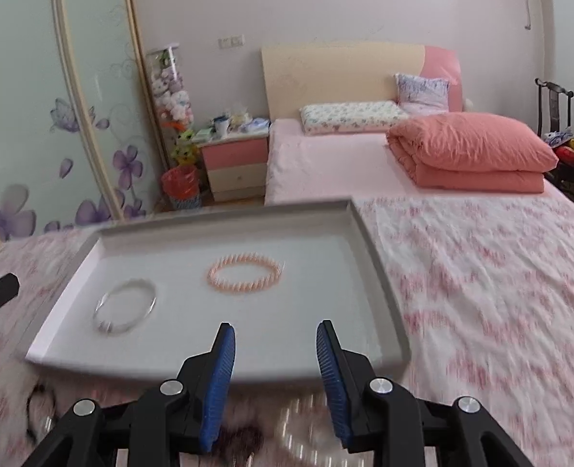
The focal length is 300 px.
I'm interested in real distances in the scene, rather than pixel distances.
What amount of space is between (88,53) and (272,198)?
138.6 cm

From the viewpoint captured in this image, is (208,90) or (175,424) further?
(208,90)

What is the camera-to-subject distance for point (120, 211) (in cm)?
153.9

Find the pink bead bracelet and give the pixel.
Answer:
(244,275)

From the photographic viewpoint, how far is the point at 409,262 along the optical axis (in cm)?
27.7

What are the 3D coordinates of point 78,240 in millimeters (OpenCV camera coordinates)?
(-334, 6, 394)

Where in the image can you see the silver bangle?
(126, 305)

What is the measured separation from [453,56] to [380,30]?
1.978ft

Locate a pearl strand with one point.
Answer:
(316, 445)

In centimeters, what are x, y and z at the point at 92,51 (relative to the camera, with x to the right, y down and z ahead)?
(-109.4, -108.3, 120.3)

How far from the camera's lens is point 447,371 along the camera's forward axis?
0.174 meters

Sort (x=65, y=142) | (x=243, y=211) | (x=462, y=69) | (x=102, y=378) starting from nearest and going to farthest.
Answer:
(x=102, y=378), (x=243, y=211), (x=65, y=142), (x=462, y=69)

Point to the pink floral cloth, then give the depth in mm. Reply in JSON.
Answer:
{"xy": [495, 304], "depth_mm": 215}

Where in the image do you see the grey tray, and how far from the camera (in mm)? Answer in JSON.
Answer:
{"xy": [379, 280], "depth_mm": 233}

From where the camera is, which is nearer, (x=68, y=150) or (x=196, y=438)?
(x=196, y=438)

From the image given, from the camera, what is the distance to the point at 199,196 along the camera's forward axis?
203.5 centimetres

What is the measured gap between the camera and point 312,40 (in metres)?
1.792

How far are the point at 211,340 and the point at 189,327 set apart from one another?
27 mm

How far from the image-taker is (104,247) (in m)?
0.343

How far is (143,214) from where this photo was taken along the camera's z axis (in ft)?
6.037

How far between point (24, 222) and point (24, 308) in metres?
0.926

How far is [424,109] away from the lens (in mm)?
1753
